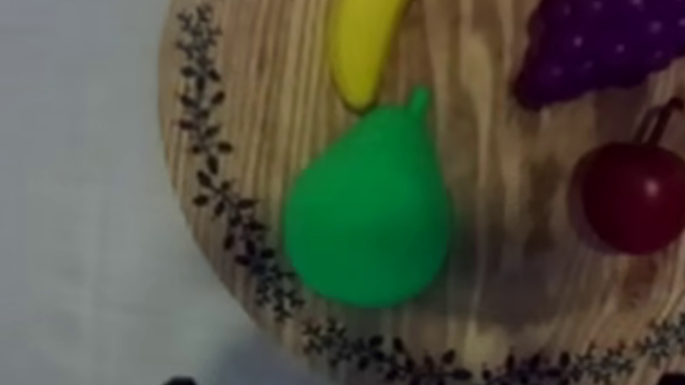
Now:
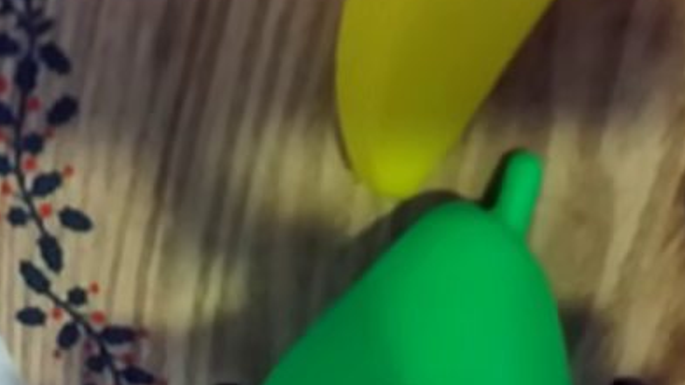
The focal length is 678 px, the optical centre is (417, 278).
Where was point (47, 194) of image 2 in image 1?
[211, 137]
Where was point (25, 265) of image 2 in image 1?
[199, 173]
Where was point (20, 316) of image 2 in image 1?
[195, 200]
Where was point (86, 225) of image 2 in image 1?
[230, 149]
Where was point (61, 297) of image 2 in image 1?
[217, 187]
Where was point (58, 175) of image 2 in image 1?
[216, 127]
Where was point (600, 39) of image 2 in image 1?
[447, 30]
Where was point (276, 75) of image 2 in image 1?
[309, 73]
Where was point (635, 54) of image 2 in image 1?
[465, 33]
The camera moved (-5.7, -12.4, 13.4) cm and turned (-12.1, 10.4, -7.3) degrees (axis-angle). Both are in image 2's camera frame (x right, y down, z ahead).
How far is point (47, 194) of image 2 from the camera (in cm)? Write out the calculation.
In image 1: (211, 137)
Lens distortion: too large to triangulate
Depth ≈ 12.6 cm
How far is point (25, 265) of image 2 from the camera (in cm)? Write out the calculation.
In image 1: (199, 173)
Lens distortion: too large to triangulate
Depth ≈ 13.1 cm
